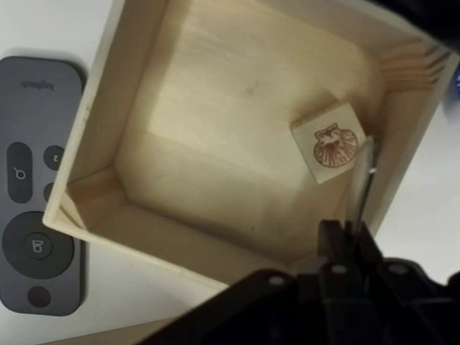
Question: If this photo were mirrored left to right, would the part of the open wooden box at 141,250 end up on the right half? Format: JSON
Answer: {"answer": "yes"}

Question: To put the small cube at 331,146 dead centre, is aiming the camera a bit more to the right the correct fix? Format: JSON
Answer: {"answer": "yes"}

